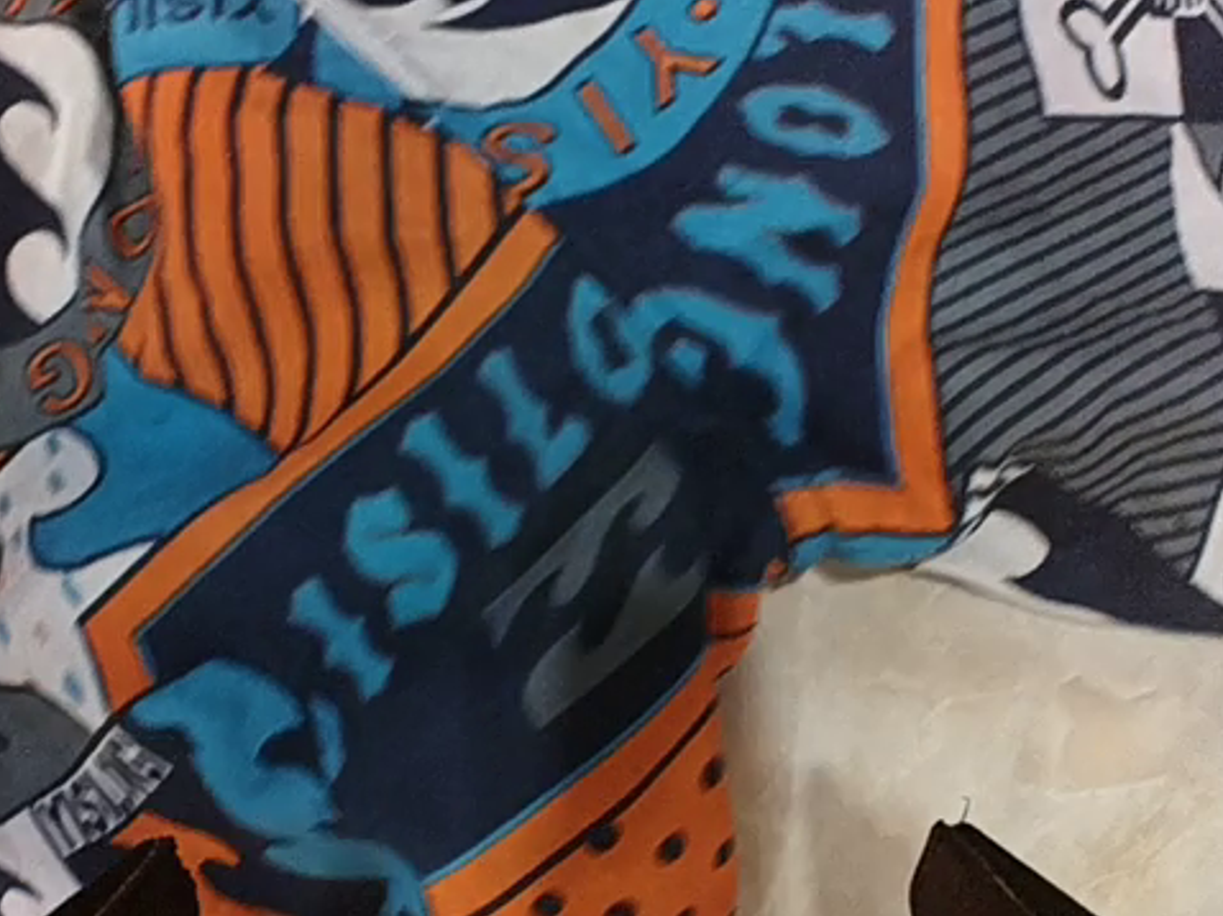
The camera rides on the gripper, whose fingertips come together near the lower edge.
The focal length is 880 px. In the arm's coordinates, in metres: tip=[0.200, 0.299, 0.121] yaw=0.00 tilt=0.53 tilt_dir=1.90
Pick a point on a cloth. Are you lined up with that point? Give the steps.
Cloth: pixel (379, 272)
Spot straight below the gripper: (620, 748)
Gap right in the picture ≈ -0.050 m
Gap up in the picture ≈ 0.097 m
Picture right, in the arm's axes = (cos(yaw), sin(yaw)) = (cos(0.00), sin(0.00)) = (1.000, 0.000)
Picture up, in the arm's axes = (-sin(yaw), cos(yaw)) = (0.000, 1.000)
Move = gap right × picture right + gap up × picture up = -0.050 × (1.000, 0.000) + 0.097 × (0.000, 1.000) = (-0.050, 0.097) m
Goal = tip + move = (0.200, 0.299) + (-0.050, 0.097) = (0.150, 0.396) m
Distance to move = √((-0.050)² + 0.097²) = 0.109 m
Lined up (within 0.02 m)? 0.109 ≥ 0.02, so no
